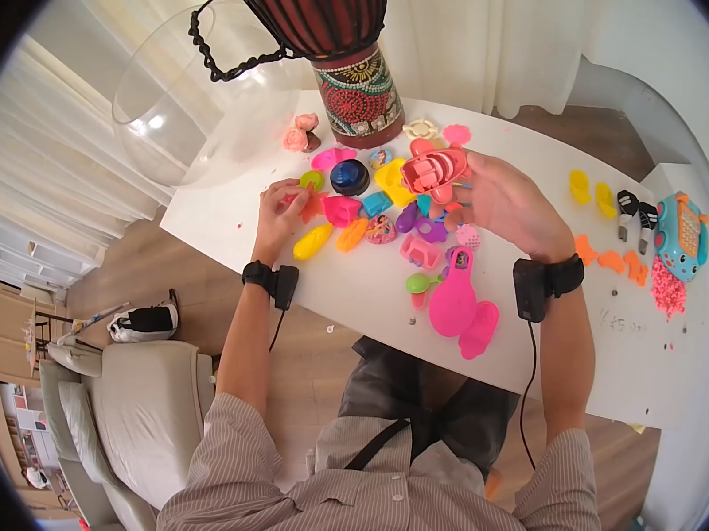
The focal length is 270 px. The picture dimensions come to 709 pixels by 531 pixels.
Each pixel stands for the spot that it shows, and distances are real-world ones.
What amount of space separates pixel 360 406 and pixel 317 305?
9.56 inches

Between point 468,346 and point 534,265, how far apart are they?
0.567 feet

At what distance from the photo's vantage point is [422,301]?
0.39 m

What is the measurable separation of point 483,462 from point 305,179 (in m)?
0.63

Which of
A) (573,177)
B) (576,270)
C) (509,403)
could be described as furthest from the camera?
(509,403)

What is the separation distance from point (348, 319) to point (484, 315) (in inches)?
7.87

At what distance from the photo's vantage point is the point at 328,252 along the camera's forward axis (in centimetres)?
44.2

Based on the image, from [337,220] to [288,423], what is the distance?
0.93 metres

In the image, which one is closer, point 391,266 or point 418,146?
point 418,146

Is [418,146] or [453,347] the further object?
[453,347]

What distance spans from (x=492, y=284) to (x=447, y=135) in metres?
0.28

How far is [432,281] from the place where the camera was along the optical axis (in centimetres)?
38.9

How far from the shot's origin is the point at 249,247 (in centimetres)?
50.2

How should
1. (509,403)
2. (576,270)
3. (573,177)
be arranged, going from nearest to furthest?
(576,270) → (573,177) → (509,403)

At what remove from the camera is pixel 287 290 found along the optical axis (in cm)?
43.0

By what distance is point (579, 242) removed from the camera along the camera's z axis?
332mm

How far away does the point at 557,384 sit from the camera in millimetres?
238

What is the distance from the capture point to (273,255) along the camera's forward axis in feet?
1.45

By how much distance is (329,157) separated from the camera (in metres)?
0.49

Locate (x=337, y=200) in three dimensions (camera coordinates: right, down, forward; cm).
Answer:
(-3.0, -11.3, 46.8)

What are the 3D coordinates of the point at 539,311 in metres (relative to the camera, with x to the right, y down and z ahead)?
(0.195, 0.049, 0.239)

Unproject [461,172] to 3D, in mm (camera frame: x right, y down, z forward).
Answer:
(91, -80, 212)

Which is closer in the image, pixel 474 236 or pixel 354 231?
pixel 474 236
